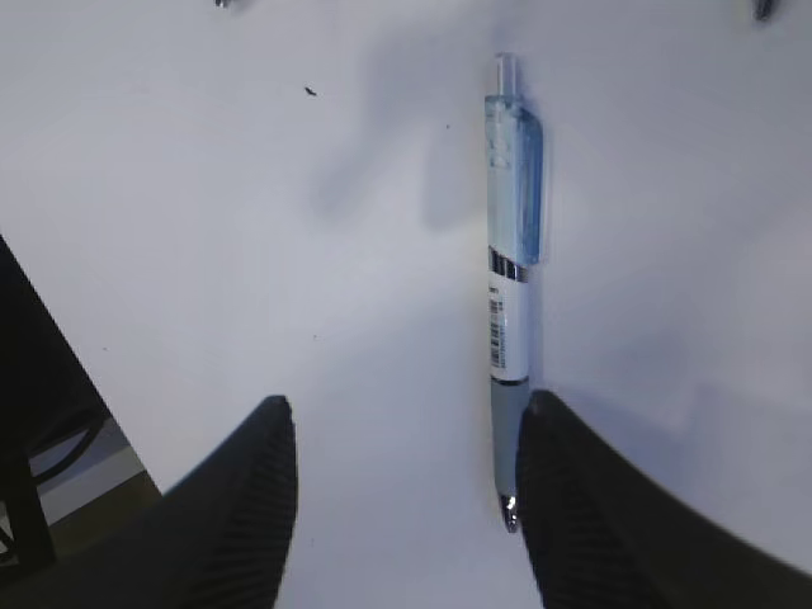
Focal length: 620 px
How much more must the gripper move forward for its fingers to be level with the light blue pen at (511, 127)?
Something like 7 centimeters.
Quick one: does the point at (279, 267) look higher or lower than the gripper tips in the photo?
The point at (279, 267) is higher in the photo.
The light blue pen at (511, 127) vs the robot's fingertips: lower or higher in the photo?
The light blue pen at (511, 127) is higher in the photo.
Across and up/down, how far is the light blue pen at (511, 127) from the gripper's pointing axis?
It's 3 centimeters right and 4 centimeters up in the gripper's frame.
